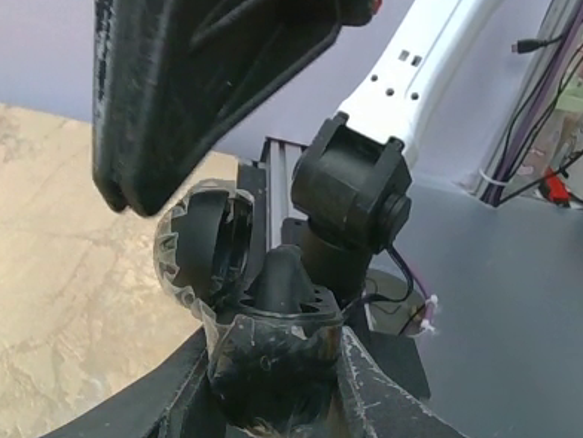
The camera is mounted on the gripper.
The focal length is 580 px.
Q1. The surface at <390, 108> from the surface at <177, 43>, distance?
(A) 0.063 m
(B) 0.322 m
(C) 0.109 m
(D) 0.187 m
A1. (B)

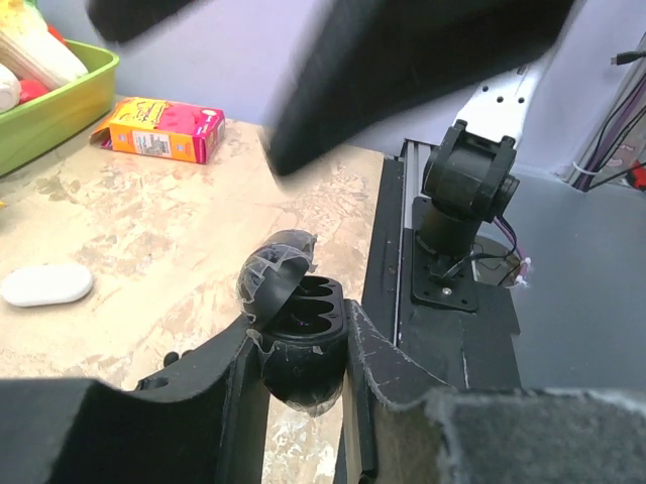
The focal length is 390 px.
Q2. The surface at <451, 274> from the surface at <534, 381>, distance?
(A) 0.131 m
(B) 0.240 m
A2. (A)

